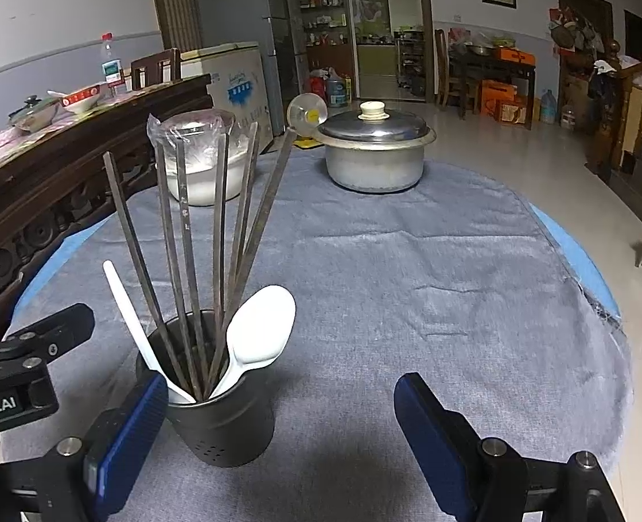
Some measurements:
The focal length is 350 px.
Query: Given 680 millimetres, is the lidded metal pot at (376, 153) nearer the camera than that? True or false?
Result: True
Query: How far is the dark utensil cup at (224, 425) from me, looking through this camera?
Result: 195 millimetres
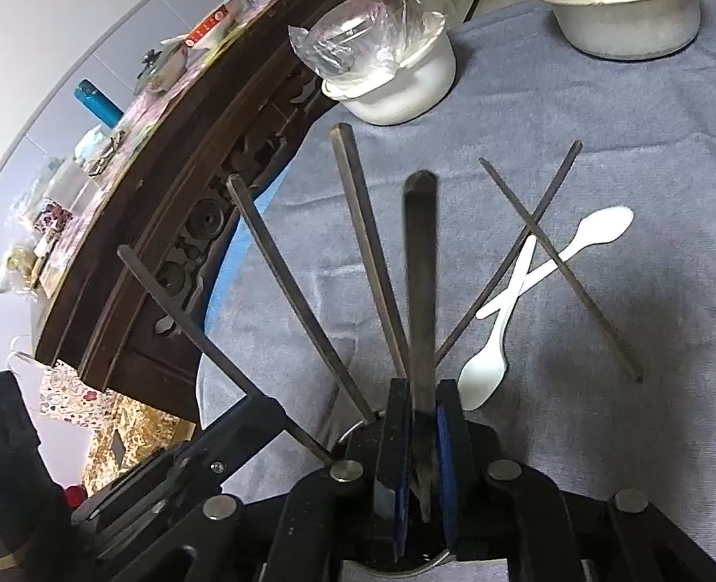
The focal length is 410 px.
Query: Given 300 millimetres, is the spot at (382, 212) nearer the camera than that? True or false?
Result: False
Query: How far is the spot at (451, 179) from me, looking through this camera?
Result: 387 millimetres
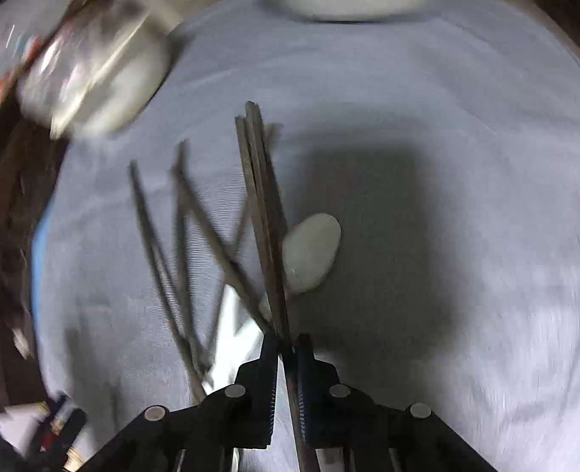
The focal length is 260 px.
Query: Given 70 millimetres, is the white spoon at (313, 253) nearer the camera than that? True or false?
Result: False
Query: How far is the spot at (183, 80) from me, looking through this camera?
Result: 224 millimetres
